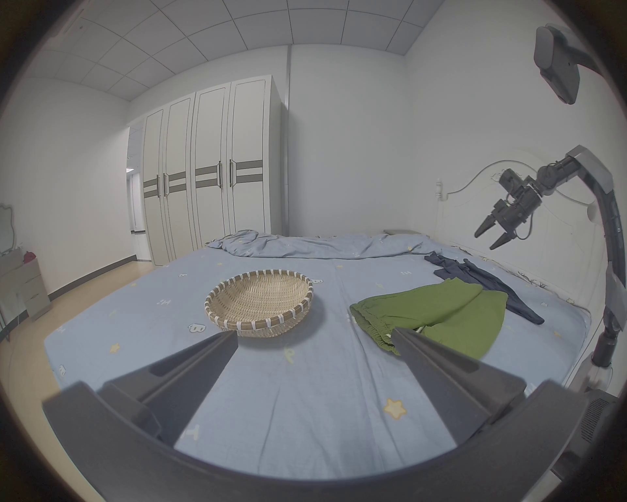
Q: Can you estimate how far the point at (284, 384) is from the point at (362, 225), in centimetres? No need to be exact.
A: 186 cm
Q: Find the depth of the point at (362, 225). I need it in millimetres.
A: 1917 mm
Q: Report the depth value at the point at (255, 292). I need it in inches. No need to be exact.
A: 20 in
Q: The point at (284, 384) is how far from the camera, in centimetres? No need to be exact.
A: 24 cm
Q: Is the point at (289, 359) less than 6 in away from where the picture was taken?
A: no
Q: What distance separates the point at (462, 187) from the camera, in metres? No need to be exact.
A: 0.99 m
